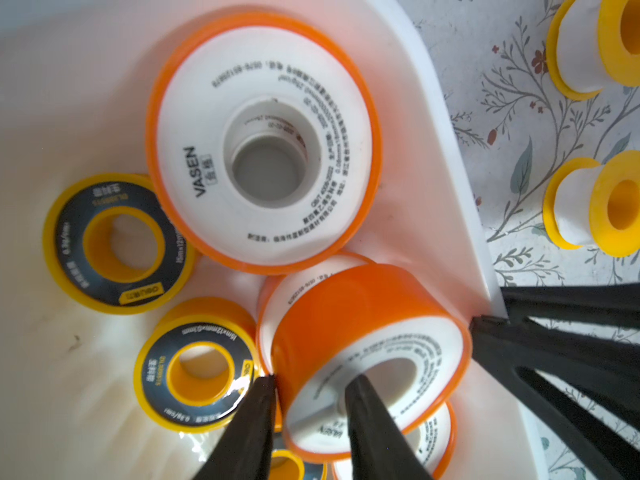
Please verify whether the lens is less than 20 centimeters from the storage box located at (439,137). Answer: Yes.
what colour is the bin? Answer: white
I need the actual distance from the spot at (373,315) to the storage box located at (439,137), not the on-screen one. Answer: 5.4 centimeters.
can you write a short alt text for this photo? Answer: a black gripper reaches into a white bin holding several rolls of tape.
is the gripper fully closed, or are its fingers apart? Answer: fingers apart, around a roll
How far away does the spot at (337,366) sit from the point where this was shot? Answer: 7.3 centimeters.
